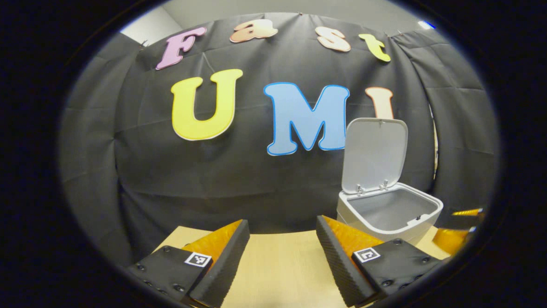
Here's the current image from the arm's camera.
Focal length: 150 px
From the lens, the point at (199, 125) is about 56 cm away.
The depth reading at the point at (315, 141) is 59 cm.
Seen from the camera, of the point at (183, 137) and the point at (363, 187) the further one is the point at (183, 137).
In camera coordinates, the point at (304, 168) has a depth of 60 cm.
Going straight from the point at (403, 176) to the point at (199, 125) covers 107 cm.
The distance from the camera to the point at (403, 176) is 58 cm.
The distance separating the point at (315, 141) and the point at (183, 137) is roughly 57 cm.
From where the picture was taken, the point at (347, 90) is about 58 cm away.
